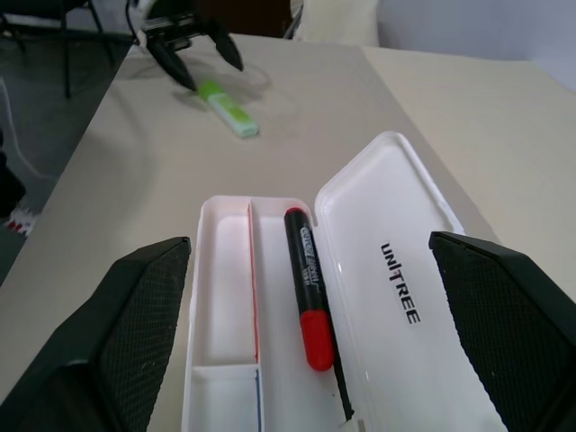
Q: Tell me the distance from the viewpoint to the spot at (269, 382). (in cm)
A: 20.2 cm
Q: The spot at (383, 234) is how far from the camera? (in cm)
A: 21.5 cm
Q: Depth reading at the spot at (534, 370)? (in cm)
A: 6.2 cm
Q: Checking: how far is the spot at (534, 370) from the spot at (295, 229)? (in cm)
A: 21.3 cm
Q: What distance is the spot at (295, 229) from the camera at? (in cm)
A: 27.1 cm
